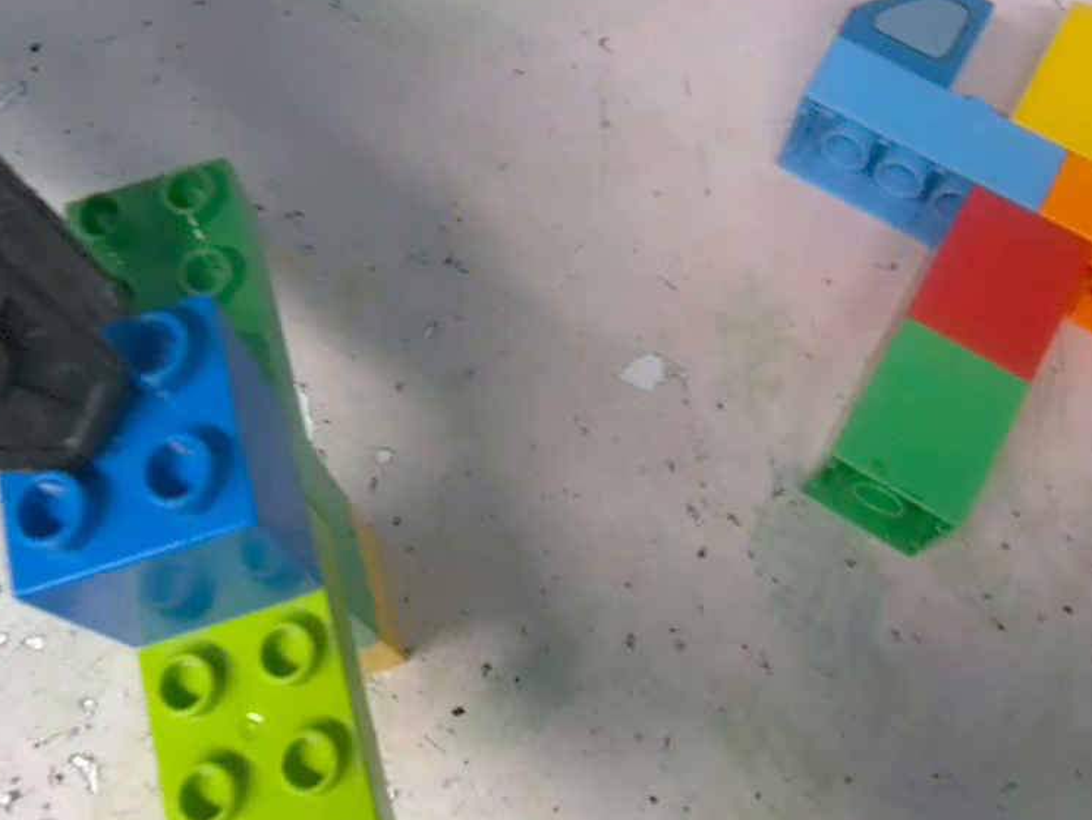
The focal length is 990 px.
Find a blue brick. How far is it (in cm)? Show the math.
Pixel: (161, 540)
Opposite edges: (121, 322), (175, 636)
Span in pixels = √((175 - 121)² + (636 - 322)²) = 319 px
Real span ≈ 4.1 cm
Depth = focal length × real span / span in pixels = 990 × 4.1 / 319 = 12.7 cm
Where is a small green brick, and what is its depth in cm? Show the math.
Pixel: (258, 710)
Opposite edges: (163, 800), (372, 766)
Span in pixels = √((372 - 163)² + (800 - 766)²) = 212 px
Real span ≈ 2.9 cm
Depth = focal length × real span / span in pixels = 990 × 2.9 / 212 = 13.5 cm
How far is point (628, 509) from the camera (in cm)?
26.2
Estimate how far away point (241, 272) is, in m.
0.164
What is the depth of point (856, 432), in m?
0.231
